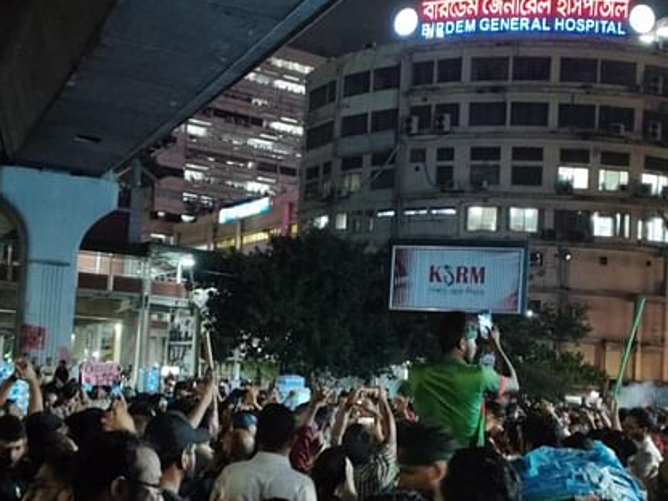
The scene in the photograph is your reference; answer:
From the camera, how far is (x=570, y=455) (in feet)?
14.4

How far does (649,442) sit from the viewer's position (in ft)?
22.3

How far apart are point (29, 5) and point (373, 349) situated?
27209mm

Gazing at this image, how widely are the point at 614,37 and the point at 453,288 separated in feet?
117

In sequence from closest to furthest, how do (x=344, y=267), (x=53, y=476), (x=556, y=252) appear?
1. (x=53, y=476)
2. (x=344, y=267)
3. (x=556, y=252)

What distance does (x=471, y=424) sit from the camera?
5.73 meters

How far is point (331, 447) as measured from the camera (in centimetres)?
551

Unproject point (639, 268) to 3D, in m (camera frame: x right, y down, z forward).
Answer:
(19.89, 1.23, 60.10)

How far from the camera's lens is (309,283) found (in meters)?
38.7

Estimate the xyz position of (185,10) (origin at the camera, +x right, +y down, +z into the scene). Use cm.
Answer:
(-182, -293, 1160)

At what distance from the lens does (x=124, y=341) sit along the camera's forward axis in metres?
50.8

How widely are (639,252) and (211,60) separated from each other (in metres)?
51.2

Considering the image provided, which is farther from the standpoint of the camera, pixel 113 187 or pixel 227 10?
pixel 113 187

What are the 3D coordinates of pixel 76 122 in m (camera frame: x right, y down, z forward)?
(-4.78, -2.35, 17.42)

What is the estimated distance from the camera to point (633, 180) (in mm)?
61351

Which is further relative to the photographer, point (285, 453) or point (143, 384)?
point (143, 384)

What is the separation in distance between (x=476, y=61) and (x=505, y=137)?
19.9 ft

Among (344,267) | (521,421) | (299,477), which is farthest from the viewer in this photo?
(344,267)

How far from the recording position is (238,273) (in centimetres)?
3914

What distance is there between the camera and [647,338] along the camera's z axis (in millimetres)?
59512

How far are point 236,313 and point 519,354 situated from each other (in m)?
15.4

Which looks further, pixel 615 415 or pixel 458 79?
pixel 458 79

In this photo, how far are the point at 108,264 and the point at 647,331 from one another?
34.5m
